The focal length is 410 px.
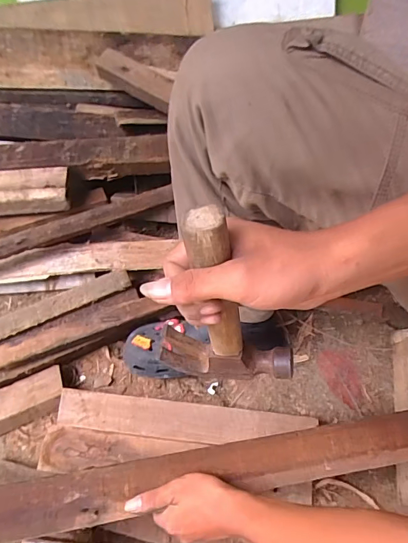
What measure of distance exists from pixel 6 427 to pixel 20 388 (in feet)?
0.20

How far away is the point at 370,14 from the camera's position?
0.76 metres

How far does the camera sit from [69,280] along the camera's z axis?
2.432ft

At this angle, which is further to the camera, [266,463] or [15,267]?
[15,267]

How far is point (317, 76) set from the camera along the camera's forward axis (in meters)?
0.30

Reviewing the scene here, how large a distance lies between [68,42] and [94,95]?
0.319 ft

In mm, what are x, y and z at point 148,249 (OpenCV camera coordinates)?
(-101, -39, 736)

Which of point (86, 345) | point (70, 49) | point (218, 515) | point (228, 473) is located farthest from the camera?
point (70, 49)

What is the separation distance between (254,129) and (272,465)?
1.300ft

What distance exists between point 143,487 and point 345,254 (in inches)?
14.88

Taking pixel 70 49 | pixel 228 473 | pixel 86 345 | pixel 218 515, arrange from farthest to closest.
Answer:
pixel 70 49 → pixel 86 345 → pixel 228 473 → pixel 218 515

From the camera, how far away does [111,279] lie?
27.61 inches

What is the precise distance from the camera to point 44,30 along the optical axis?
736 mm

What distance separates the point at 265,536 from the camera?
0.36 meters

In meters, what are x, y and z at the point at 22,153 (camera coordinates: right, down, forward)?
(-0.316, -0.207, 0.711)

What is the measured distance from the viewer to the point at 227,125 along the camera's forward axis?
12.45 inches

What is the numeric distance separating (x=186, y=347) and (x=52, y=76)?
631mm

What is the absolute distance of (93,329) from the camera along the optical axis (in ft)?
2.14

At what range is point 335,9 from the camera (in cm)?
80.7

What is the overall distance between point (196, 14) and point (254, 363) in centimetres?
67.9

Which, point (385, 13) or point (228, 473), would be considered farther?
point (385, 13)

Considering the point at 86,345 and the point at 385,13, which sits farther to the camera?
the point at 385,13

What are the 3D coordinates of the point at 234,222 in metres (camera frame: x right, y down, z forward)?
(0.020, -0.033, 0.275)
